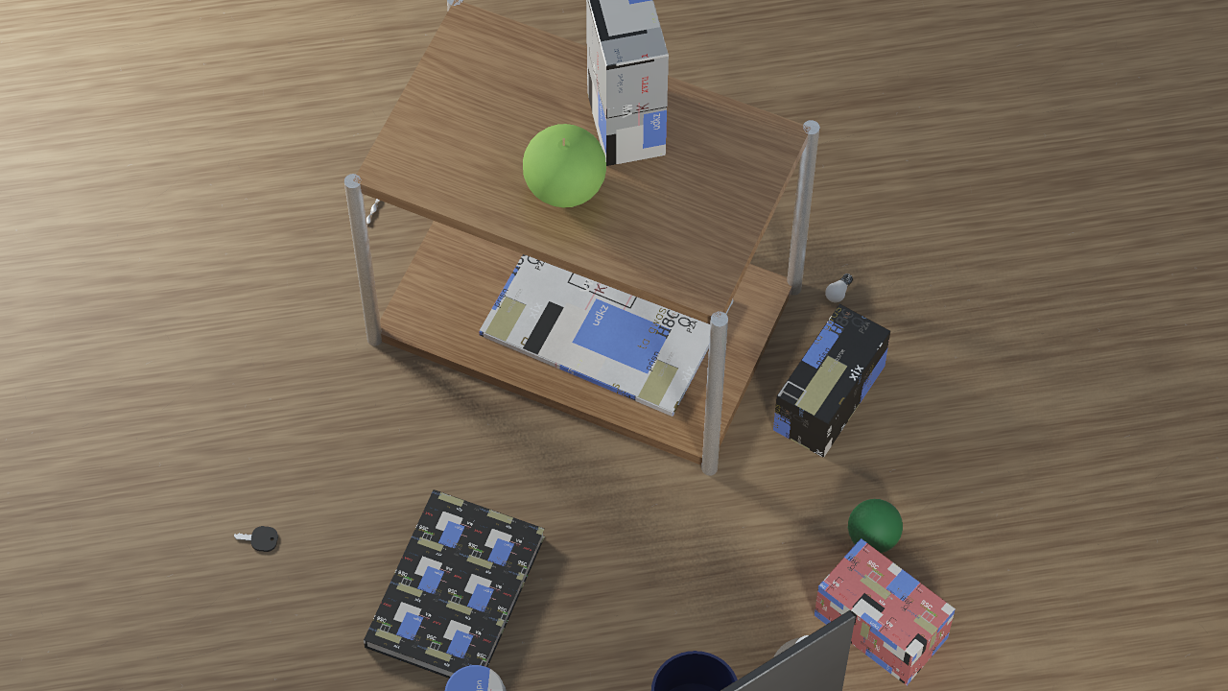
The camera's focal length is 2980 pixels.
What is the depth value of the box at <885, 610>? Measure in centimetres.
298 centimetres
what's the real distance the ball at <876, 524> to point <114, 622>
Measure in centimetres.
79 centimetres
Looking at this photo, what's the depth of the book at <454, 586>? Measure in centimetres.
305 centimetres
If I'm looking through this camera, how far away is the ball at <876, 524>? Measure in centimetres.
305 centimetres
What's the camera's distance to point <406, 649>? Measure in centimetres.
302 centimetres
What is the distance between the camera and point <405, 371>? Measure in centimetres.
320 centimetres
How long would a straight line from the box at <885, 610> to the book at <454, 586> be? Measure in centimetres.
44 centimetres
